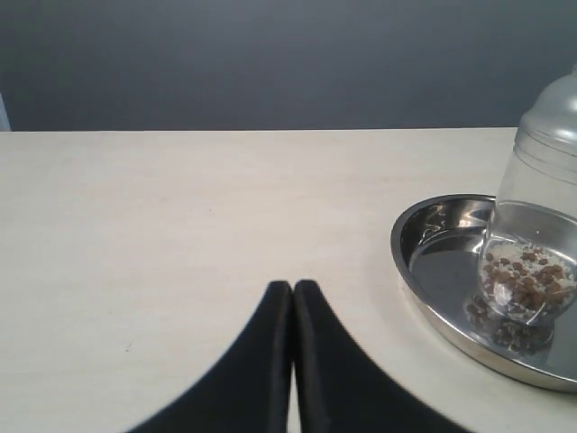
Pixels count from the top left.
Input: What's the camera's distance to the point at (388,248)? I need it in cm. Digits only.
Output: 46.1
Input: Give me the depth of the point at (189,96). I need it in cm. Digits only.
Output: 96.1
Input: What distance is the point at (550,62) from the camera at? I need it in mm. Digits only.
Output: 1058
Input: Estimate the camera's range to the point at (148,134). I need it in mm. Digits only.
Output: 665
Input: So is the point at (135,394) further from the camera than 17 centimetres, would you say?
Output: Yes.
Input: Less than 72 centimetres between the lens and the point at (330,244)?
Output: Yes.
